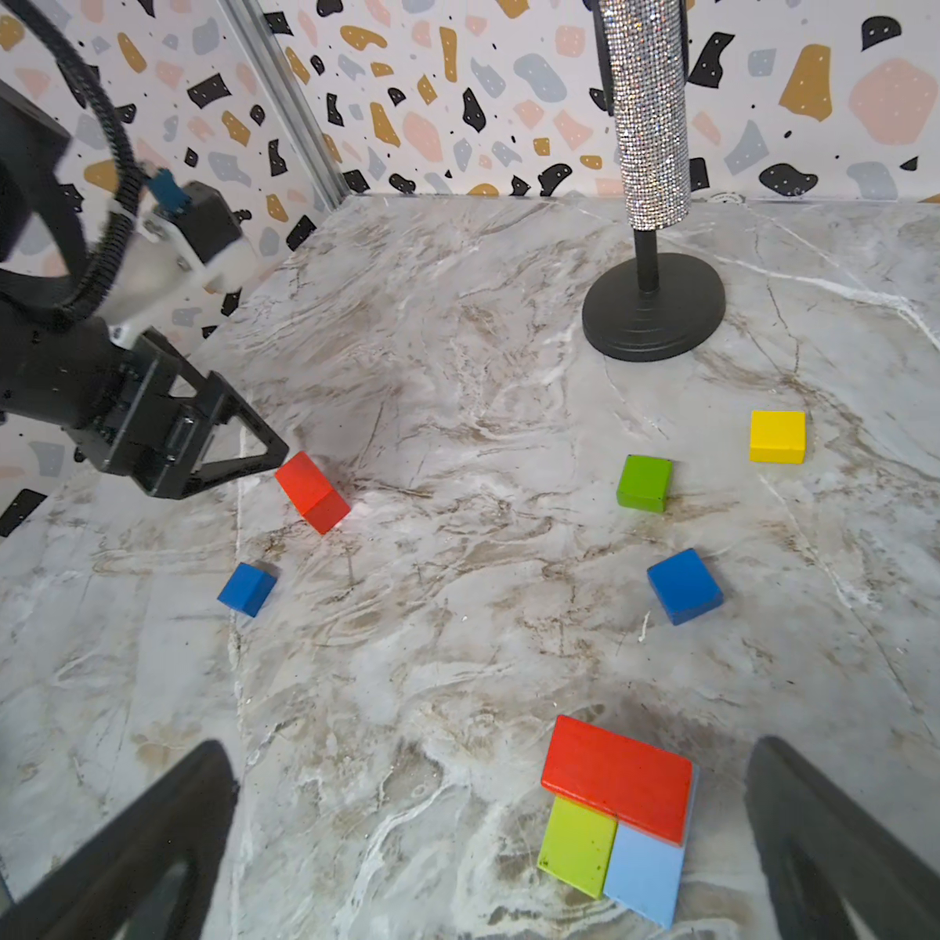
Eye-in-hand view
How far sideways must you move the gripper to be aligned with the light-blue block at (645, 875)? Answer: About 6.8 cm to the right, I think.
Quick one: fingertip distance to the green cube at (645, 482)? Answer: The green cube at (645, 482) is 26.5 cm away.
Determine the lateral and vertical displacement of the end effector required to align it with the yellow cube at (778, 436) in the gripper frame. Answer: To line the gripper up with the yellow cube at (778, 436) in its own frame, it should move 18.1 cm to the right and 4.4 cm down.
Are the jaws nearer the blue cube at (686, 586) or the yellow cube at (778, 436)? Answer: Pretty sure it's the blue cube.
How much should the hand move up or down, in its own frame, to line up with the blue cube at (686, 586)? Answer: The gripper's vertical error to the blue cube at (686, 586), expressed in its own frame, is 9.9 cm down.
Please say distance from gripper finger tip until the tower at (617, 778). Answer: Roughly 16.0 cm.
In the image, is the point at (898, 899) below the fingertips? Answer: Yes.
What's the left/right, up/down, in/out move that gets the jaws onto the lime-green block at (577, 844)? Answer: The lime-green block at (577, 844) is 4.1 cm to the right, 16.5 cm down and 8.0 cm forward.
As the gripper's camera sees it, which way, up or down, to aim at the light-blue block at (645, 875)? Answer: Needs to go down.
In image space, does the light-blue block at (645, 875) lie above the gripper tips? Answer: No.
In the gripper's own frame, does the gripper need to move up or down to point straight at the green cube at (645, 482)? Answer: For pointing at the green cube at (645, 482), the required vertical shift in the gripper's own frame is down.
